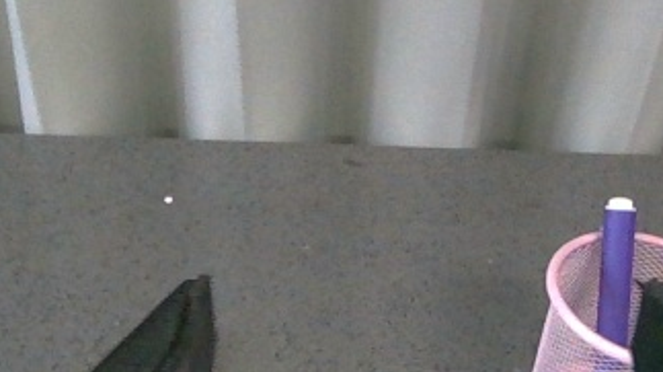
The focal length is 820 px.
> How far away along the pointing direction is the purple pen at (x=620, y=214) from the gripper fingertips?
24.2cm
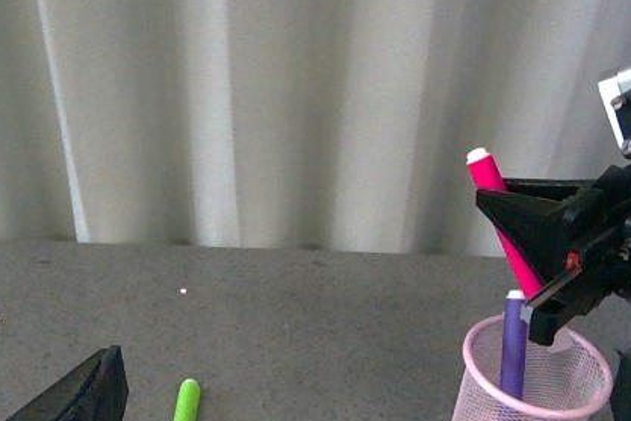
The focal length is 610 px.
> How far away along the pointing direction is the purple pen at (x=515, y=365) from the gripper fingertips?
22.1cm
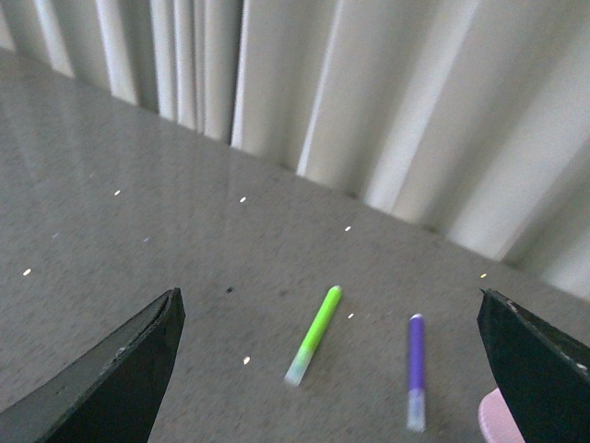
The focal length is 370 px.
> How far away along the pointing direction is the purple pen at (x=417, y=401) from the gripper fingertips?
14.7cm
